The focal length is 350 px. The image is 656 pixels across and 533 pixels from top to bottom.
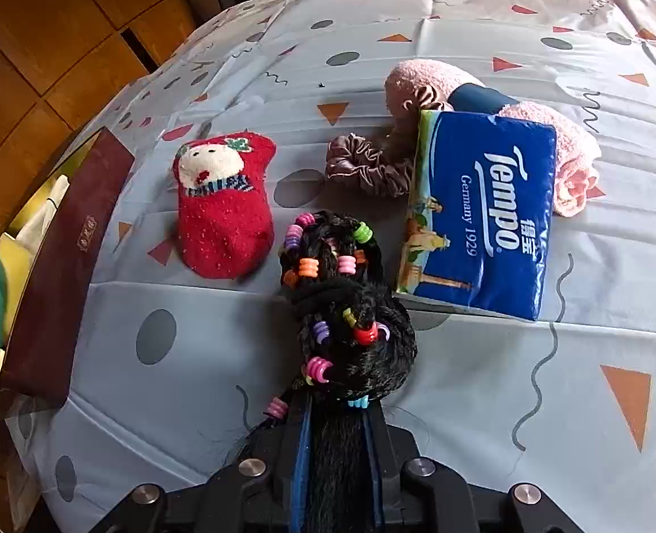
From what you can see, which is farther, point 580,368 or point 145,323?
point 145,323

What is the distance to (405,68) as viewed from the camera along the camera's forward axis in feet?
0.560

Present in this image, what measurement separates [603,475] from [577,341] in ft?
0.174

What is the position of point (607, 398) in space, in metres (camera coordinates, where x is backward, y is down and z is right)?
(-0.090, 0.045, 0.104)

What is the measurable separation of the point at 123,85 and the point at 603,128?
53.74 inches

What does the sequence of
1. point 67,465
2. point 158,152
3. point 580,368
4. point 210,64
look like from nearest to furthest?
point 580,368 → point 67,465 → point 158,152 → point 210,64

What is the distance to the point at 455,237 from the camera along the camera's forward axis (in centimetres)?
11.2

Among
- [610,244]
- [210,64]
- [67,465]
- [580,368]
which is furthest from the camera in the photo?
[210,64]

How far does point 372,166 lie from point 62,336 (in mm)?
228

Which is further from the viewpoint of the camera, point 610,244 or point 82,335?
point 82,335

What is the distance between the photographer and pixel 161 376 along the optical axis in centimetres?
15.6

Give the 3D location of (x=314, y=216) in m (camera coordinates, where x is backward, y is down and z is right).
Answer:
(-0.144, -0.021, -0.006)

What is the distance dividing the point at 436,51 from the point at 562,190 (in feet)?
0.633

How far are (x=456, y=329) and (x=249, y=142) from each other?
14.4 centimetres

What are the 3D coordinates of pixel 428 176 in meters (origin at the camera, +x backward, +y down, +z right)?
(-0.118, -0.033, 0.036)

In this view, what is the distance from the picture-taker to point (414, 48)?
0.845ft

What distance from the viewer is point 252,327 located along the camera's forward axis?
0.154 m

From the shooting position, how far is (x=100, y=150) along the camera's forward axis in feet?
0.894

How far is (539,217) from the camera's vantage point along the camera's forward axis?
100mm

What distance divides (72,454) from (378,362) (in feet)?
0.649

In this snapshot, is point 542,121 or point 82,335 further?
point 82,335

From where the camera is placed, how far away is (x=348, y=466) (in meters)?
0.089

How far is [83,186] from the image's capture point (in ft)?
0.793
